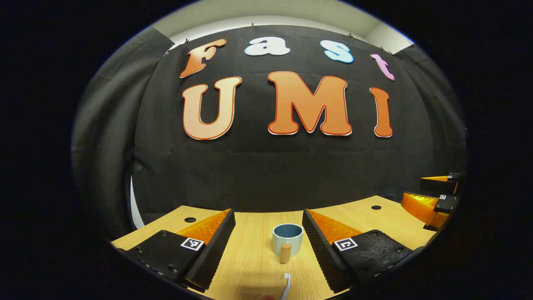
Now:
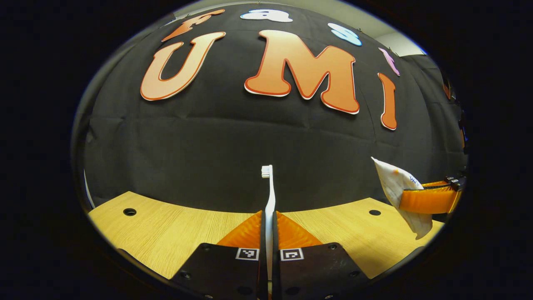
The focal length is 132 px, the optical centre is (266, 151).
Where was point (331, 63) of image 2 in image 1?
[326, 95]
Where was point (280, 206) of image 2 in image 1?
[304, 207]
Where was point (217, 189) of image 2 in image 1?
[258, 196]
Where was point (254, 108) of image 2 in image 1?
[276, 144]
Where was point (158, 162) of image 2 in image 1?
[214, 182]
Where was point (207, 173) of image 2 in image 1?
[251, 186]
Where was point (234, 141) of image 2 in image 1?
[266, 166]
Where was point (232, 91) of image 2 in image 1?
[260, 131]
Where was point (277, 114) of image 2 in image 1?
[292, 146]
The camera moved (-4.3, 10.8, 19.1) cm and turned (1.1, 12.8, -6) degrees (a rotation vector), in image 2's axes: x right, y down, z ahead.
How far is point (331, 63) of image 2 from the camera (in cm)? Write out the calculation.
In image 1: (326, 95)
Lens distortion: too large to triangulate
Depth by eye ≈ 31.3 cm
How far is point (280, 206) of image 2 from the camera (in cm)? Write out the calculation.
In image 1: (304, 207)
Lens distortion: too large to triangulate
Depth by eye ≈ 41.2 cm
